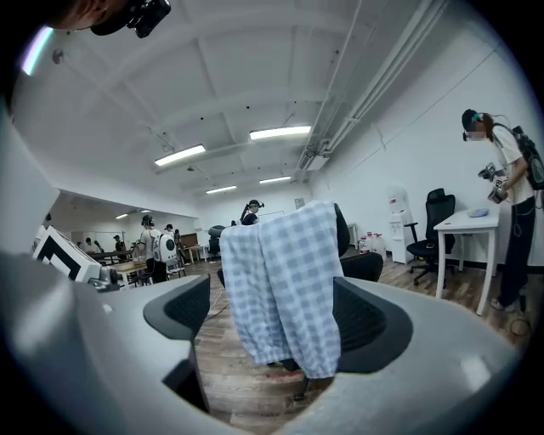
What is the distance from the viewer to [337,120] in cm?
253.0

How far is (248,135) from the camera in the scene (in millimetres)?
3038

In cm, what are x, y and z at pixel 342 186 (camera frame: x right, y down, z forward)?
(209.7, -81.1, 338.9)

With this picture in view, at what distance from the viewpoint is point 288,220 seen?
0.571ft

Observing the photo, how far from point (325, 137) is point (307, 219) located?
395.8 centimetres

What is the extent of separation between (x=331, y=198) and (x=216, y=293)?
4.177 metres

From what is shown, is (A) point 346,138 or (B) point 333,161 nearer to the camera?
(A) point 346,138

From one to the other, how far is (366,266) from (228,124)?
132.12 inches

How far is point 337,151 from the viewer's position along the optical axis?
3253mm

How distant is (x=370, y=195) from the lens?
94.42 inches

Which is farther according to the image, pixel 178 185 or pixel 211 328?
pixel 178 185

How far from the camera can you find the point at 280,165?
466.9 cm

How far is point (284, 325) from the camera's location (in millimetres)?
150

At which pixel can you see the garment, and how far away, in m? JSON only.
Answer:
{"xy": [285, 279], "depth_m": 0.154}

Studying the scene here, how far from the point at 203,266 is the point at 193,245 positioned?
4.643 feet

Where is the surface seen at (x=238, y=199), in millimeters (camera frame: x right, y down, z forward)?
(-1310, -631, 5220)

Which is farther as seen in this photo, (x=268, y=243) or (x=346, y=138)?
(x=346, y=138)

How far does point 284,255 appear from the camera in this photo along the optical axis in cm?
16.2
